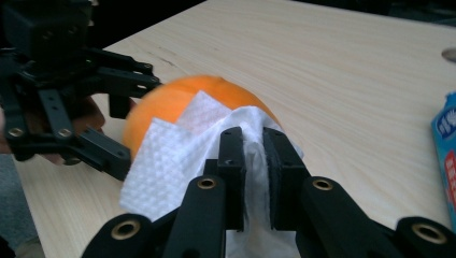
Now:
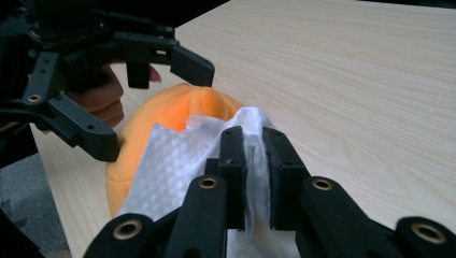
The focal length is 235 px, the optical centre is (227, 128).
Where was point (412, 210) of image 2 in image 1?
hidden
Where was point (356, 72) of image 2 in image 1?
[317, 74]
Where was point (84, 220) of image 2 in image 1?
[54, 212]
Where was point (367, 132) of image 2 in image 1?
[320, 130]
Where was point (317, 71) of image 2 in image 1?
[283, 72]
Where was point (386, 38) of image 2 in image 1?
[347, 43]
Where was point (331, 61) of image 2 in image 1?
[296, 64]
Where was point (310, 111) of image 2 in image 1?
[272, 110]
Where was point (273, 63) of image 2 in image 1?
[243, 64]
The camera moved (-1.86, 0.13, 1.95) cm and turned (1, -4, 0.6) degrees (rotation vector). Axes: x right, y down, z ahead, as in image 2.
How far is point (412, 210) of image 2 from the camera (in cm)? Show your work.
In image 1: hidden, so can't triangulate
Estimated depth ≈ 17.8 cm
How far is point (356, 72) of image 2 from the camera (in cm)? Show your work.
In image 1: (317, 74)
Lens distortion: small
Corrected for the turn = (317, 74) rotated by (-1, 4, -0.6) degrees = (335, 76)
Shift in x = 335 − 356 = -21 px
Pixels from centre = 335 − 227 = 108 px
Depth = (focal length × move right − pixels from centre × move ahead) / shift = (235 × (-1.86) − 108 × 1.95) / (-21) = (-437.1 − 210.6) / (-21) = -647.7 / (-21) = 30.8 cm
